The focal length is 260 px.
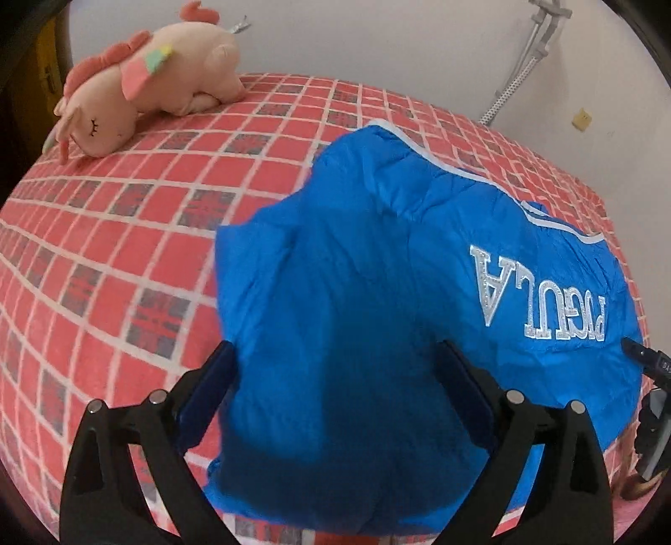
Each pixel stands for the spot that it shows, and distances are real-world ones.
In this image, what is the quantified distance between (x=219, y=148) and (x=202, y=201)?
0.272 ft

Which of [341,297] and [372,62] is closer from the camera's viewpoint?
[341,297]

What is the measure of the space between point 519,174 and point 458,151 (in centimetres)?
13.9

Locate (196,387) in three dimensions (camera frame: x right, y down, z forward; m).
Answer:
(-0.050, 0.040, 0.075)

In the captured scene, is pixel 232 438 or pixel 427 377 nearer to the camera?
pixel 232 438

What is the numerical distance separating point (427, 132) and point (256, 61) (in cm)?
69.3

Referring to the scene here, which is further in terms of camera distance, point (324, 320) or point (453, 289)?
point (453, 289)

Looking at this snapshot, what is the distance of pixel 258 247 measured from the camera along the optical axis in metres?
0.14

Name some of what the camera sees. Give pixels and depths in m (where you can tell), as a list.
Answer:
- bright blue padded jacket [378, 251]
- pink plush toy [147, 83]
- hose [511, 89]: 0.447 m
- red checked cover [126, 251]: 0.156 m

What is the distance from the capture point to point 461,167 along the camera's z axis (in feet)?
0.95

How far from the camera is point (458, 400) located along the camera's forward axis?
0.09 metres

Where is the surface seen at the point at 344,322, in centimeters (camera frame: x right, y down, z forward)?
(0.3, 2.2, 11.8)

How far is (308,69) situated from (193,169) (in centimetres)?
70.4

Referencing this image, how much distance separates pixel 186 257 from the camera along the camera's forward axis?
0.539 ft

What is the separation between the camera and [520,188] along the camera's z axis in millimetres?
307

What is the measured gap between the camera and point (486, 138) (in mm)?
379

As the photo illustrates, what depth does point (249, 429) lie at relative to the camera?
0.09m

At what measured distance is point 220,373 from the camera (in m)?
0.09
